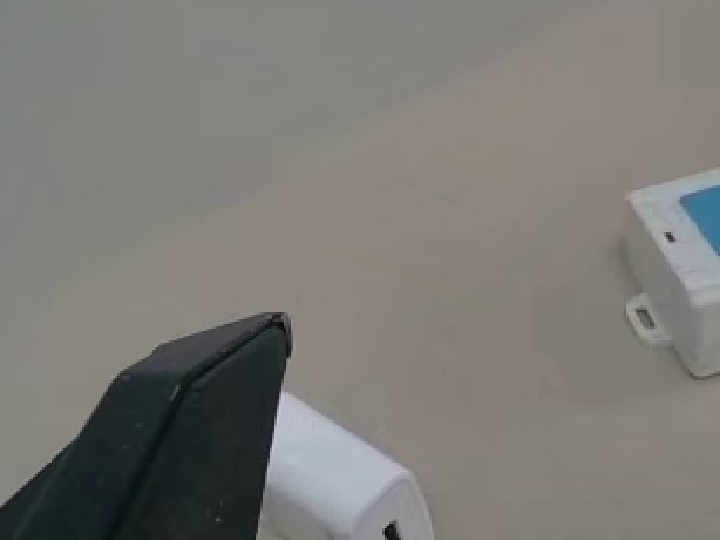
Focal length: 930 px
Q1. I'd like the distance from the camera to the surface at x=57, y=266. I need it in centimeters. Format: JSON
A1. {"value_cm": 36.8}

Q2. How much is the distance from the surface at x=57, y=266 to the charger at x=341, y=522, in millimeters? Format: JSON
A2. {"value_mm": 201}

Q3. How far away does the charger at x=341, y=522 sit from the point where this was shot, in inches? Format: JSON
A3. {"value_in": 8.2}

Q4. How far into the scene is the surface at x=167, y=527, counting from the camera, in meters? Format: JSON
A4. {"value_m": 0.072}

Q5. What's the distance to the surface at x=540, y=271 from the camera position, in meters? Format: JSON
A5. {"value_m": 0.303}

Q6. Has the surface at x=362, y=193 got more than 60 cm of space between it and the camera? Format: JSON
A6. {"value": false}

